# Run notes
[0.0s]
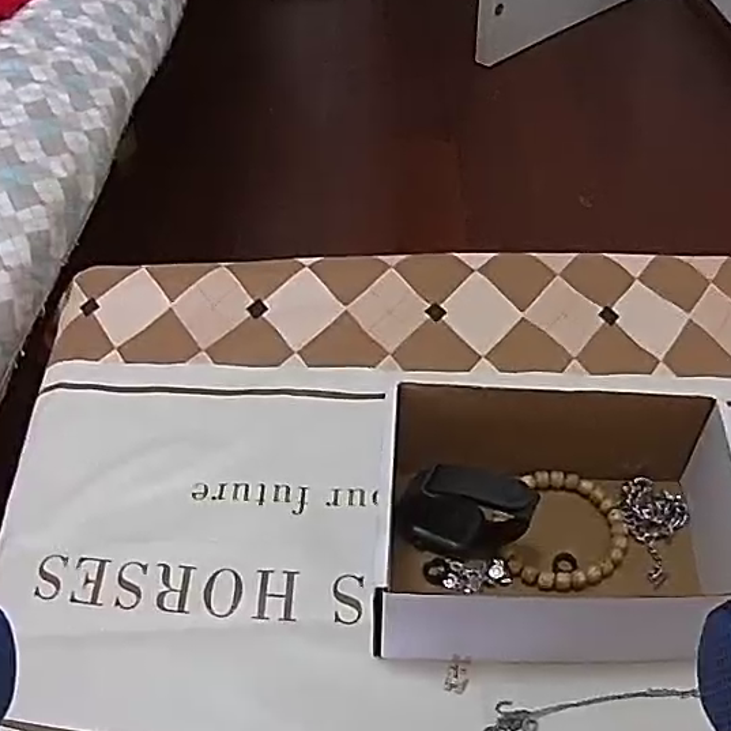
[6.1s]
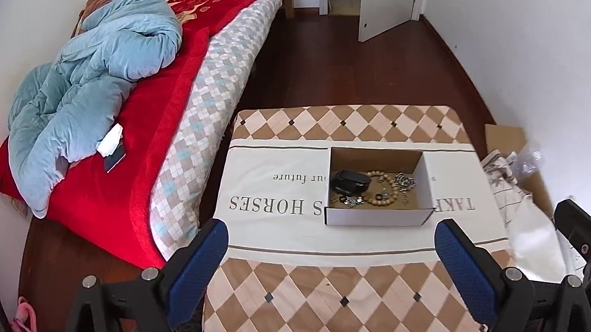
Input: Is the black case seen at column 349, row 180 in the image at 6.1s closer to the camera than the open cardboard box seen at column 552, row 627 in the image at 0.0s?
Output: no
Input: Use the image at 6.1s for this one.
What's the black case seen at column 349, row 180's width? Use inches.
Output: 2.7 inches
